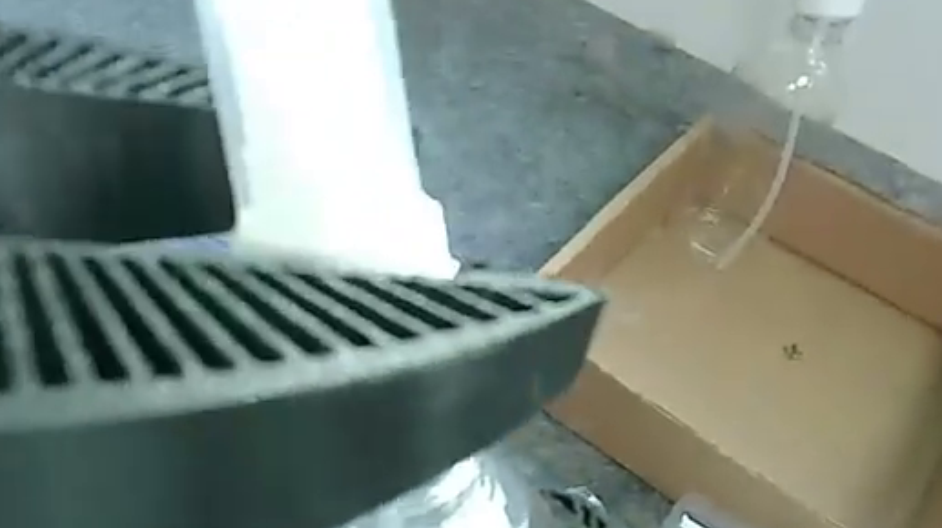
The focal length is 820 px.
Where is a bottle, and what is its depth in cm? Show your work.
Position in the image: (795, 71)
Endpoints: (751, 57), (834, 110)
Apparent size = √((834 − 751)² + (110 − 57)²) = 98 px
True size ≈ 3.7 cm
Depth = focal length × true size ÷ apparent size = 820 × 3.7 ÷ 98 = 31.0 cm
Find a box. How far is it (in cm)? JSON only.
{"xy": [806, 385], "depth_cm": 31.7}
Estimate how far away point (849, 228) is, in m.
0.34
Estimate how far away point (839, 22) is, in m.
0.28
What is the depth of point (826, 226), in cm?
34.9
